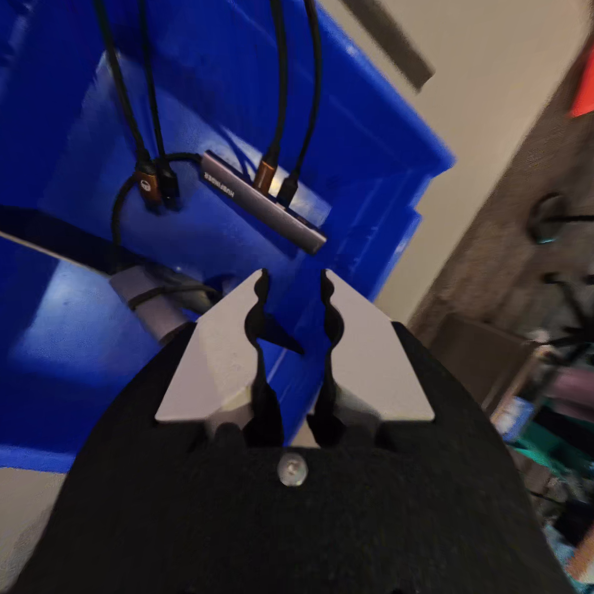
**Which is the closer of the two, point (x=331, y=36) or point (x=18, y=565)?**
Point (x=331, y=36)

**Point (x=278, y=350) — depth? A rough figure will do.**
Roughly 21 centimeters

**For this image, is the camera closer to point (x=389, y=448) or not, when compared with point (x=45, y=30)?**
Yes

